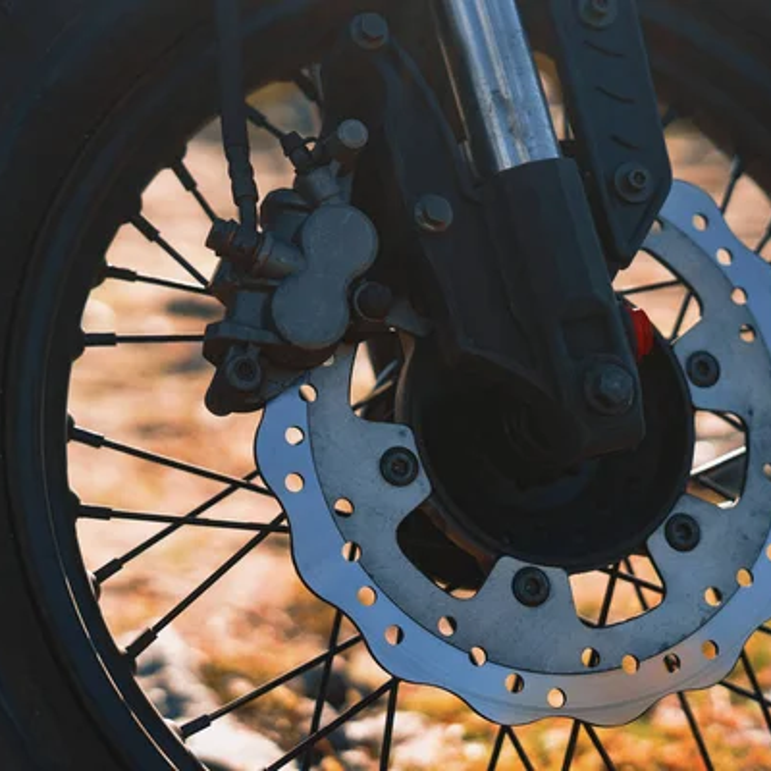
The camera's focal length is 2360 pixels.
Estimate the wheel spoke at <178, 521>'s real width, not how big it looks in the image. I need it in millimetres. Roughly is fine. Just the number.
4

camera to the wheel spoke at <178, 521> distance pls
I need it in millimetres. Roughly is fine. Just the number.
1129

